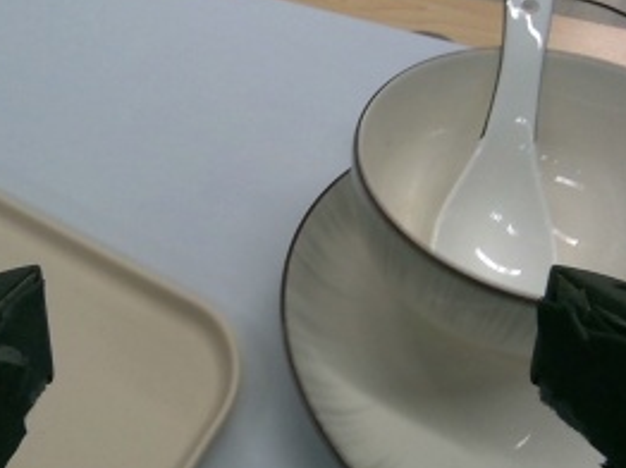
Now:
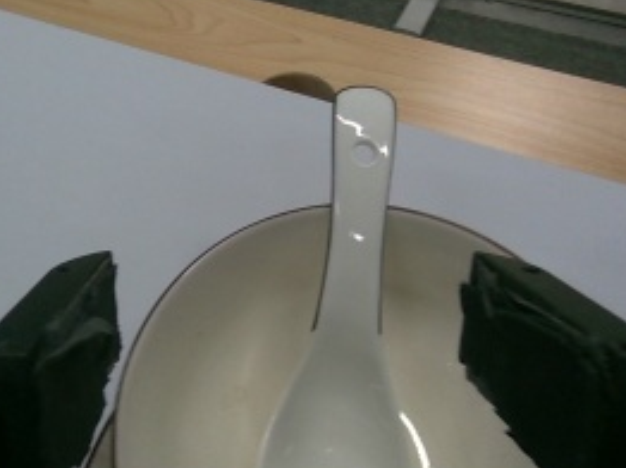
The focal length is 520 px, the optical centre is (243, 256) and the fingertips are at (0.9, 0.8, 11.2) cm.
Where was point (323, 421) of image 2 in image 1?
[488, 196]
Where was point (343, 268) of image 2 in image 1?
[509, 90]
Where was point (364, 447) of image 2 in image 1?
[517, 213]
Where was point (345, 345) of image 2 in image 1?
[505, 153]
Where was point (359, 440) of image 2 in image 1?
[514, 209]
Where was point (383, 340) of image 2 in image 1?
[537, 147]
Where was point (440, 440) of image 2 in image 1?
[576, 218]
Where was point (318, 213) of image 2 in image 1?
[490, 54]
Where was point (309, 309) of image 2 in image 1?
[478, 124]
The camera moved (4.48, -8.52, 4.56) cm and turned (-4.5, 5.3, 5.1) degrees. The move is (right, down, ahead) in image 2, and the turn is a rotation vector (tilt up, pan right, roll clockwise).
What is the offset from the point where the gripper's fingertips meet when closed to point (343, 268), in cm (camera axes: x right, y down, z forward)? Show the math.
In image 1: (509, 90)
Lens distortion: small
Without the rotation = (509, 90) rotated by (4.5, -5.3, -5.1) degrees = (441, 31)
Parallax in y = 31 - 268 = -237 px
Pixels from centre = 31 - 256 = -225 px
Depth = (focal length · move down - pixels from centre · move ahead) / parallax = (520 · (-8.52) - (-225) · 4.56) / (-237) = (-4430.4 - (-1026)) / (-237) = -3404.4 / (-237) = 14.4 cm
Right of the camera = (x - centre x) · depth / focal length = (343 - 243) · 14.4 / 520 = 2.8 cm
Down from the camera = (y - centre y) · depth / focal length = (268 - 256) · 14.4 / 520 = 0.3 cm
Offset = (right, down, depth) - fingertips = (2.8, 0.3, 14.4) - (0.9, 0.8, 11.2) = (1.9, -0.5, 3.2) cm
Would closing now pinch that exact spot? no
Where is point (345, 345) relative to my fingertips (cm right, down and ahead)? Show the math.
In image 1: (505, 153)
Lens distortion: small
Without the rotation = (505, 153) rotated by (4.5, -5.3, -5.1) degrees = (440, 94)
Parallax in y = 94 - 345 = -251 px
Pixels from centre = 94 - 256 = -162 px
Depth = (focal length · move down - pixels from centre · move ahead) / parallax = (520 · (-8.52) - (-162) · 4.56) / (-251) = (-4430.4 - (-738.72)) / (-251) = -3691.68 / (-251) = 14.7 cm
Right of the camera = (x - centre x) · depth / focal length = (345 - 243) · 14.7 / 520 = 2.9 cm
Down from the camera = (y - centre y) · depth / focal length = (345 - 256) · 14.7 / 520 = 2.5 cm
Offset = (right, down, depth) - fingertips = (2.9, 2.5, 14.7) - (0.9, 0.8, 11.2) = (2.0, 1.7, 3.5) cm
Would closing now pinch that exact spot? no
